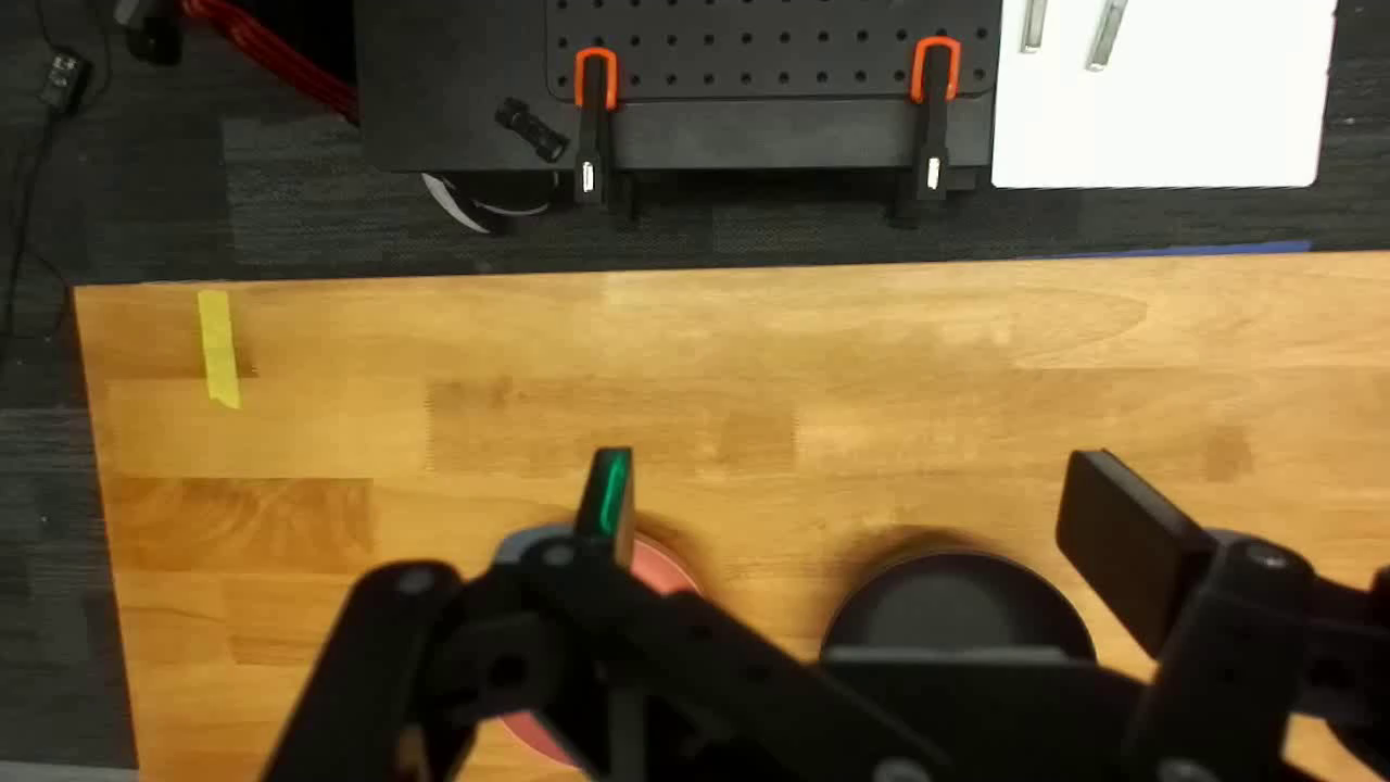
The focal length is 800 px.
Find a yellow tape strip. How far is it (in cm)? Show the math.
Pixel: (214, 305)
Opposite edges: (212, 290), (225, 404)
Apparent size = √((225 − 212)² + (404 − 290)²) = 115 px
Actual size ≈ 8.8 cm
Distance = focal length × actual size ÷ apparent size = 800 × 8.8 ÷ 115 = 61.2 cm
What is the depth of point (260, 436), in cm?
61.9
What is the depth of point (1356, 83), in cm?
118.5
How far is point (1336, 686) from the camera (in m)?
0.113
